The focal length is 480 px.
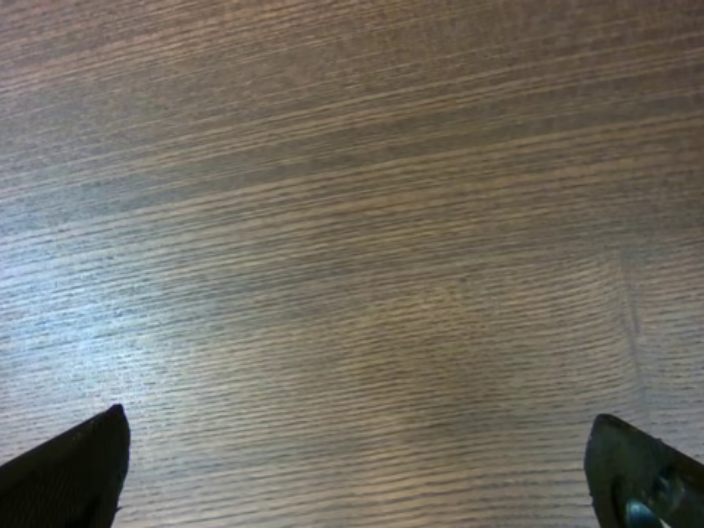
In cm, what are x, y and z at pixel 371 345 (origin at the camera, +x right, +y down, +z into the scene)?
(0.7, 2.9, 16.8)

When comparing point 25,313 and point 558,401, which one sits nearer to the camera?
point 558,401

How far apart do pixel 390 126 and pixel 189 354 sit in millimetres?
111

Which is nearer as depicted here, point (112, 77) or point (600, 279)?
point (600, 279)

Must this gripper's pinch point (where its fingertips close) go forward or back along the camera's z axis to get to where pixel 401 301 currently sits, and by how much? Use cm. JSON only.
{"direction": "forward", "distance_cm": 7.3}

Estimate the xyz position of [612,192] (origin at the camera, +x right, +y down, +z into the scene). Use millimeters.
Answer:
(91, -25, 163)

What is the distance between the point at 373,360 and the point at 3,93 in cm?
18.0

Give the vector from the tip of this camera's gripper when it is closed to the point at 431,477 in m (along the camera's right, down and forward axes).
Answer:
(0.027, 0.039, 0.068)

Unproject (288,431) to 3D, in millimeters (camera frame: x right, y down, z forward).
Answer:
(-23, 60, 169)

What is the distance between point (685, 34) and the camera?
0.539ft

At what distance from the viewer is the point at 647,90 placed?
0.164m

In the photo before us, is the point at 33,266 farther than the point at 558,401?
Yes

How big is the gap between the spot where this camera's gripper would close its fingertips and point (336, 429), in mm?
77

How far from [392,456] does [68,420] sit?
121 mm

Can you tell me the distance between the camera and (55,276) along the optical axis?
18.2 centimetres

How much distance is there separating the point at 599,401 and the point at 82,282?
0.191 meters

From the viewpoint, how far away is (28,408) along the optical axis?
0.590 ft

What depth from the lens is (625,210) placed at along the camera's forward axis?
16.2cm

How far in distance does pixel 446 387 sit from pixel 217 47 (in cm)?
15.2

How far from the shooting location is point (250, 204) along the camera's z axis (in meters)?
0.176

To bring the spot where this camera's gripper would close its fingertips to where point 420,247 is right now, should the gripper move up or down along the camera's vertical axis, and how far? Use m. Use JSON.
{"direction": "up", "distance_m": 0.040}

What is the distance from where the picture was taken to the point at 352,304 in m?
0.170

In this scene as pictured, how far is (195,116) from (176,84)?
0.60 inches

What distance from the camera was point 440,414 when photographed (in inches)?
6.47

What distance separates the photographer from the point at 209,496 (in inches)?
6.72
